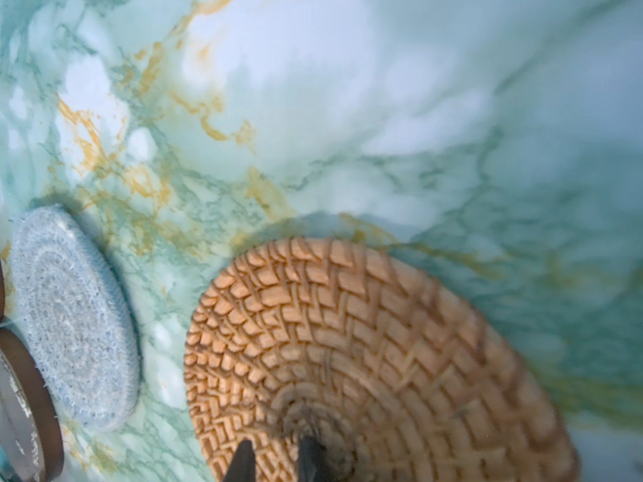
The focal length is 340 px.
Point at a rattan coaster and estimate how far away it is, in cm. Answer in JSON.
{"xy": [336, 349], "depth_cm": 8.2}
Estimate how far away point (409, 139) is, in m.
0.069
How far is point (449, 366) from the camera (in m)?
0.069
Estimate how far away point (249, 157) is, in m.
0.092
